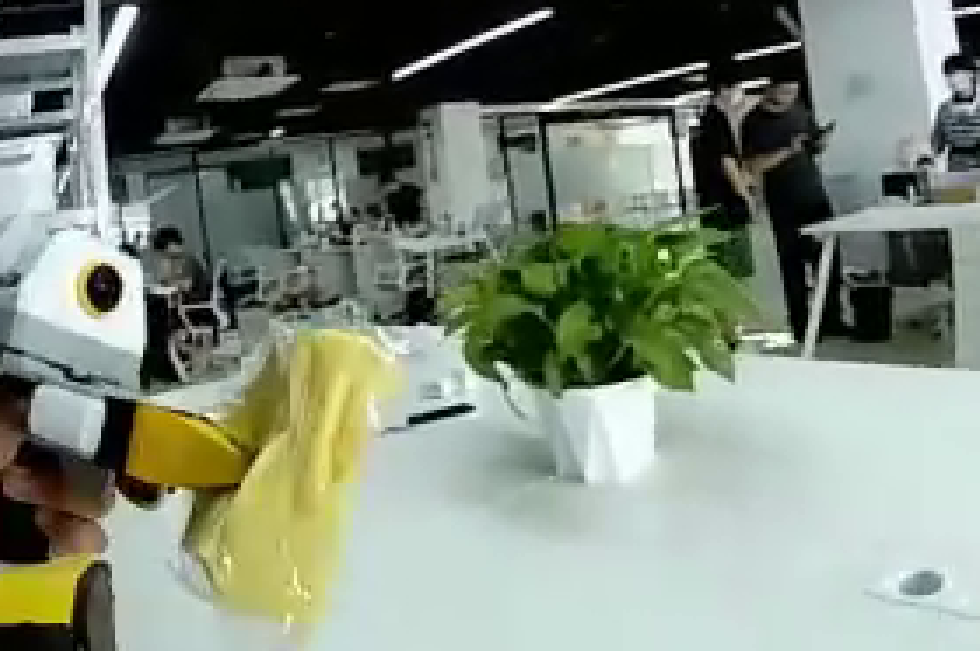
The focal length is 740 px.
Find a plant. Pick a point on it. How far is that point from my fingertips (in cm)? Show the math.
Where the fingertips would meet: at (616, 549), depth ≈ 12.8 cm
Plant: at (600, 302), depth ≈ 83.8 cm
Forward = object depth - fingertip depth = 83.8 - 12.8 = 71.0 cm
Right of the fingertips ≈ 4.0 cm
Down from the fingertips ≈ 0.7 cm
Total distance = sqrt(forward^2 + right^2 + down^2) = sqrt(71.0^2 + 4.0^2 + 0.7^2) = 71.1 cm
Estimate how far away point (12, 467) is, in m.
0.25
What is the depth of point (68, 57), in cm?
195.4
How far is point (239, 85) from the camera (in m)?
5.48
